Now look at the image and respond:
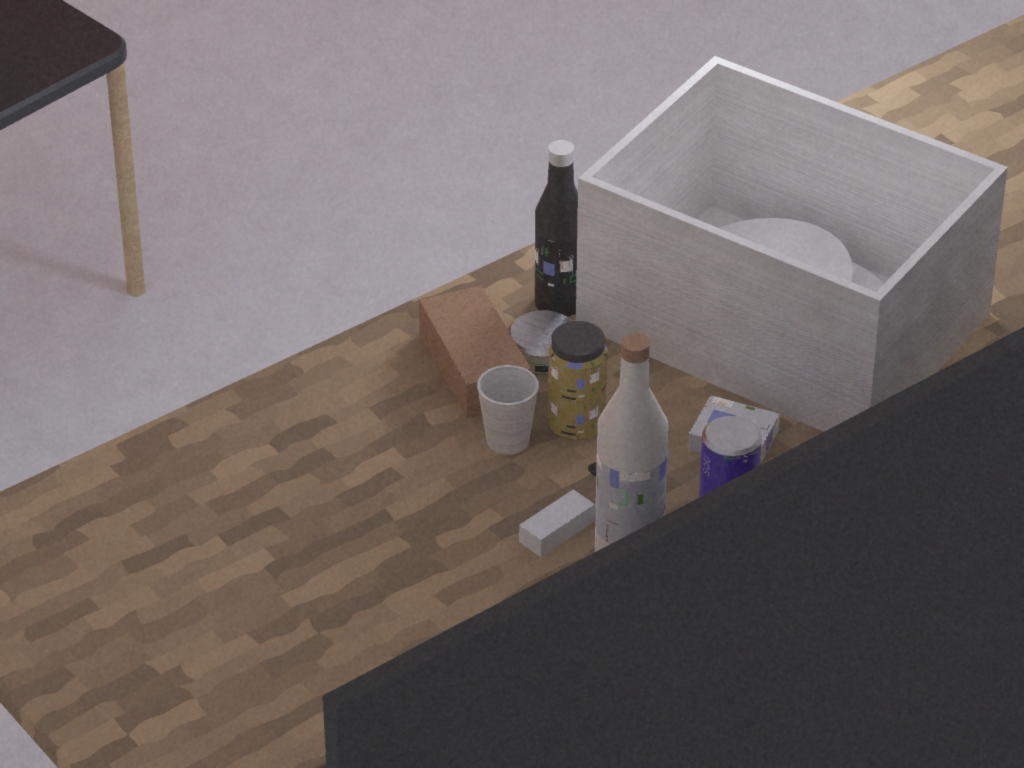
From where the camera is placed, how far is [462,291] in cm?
392.3

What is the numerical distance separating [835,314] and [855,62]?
1.965 m

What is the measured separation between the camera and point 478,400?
381.5 cm

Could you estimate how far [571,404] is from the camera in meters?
3.757

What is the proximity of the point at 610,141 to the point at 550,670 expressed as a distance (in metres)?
2.597

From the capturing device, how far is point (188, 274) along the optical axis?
515.0cm

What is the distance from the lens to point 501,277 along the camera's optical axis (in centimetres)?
402.8

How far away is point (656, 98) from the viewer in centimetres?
551.1

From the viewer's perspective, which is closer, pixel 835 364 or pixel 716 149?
pixel 835 364

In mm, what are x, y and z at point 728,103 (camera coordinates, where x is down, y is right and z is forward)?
(-342, 264, 4019)

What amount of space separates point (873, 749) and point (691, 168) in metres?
0.961

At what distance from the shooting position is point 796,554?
305.5cm

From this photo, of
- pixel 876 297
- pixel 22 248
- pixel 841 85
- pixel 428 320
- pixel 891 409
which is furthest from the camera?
pixel 841 85

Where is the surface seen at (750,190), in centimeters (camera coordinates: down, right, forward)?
(-23.9, 29.5, 407.8)

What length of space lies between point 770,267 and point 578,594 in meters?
0.928

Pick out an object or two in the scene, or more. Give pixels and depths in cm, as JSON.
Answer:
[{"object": "jar", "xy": [577, 379], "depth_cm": 373.1}]

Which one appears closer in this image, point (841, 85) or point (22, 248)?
point (22, 248)

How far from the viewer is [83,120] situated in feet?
17.923
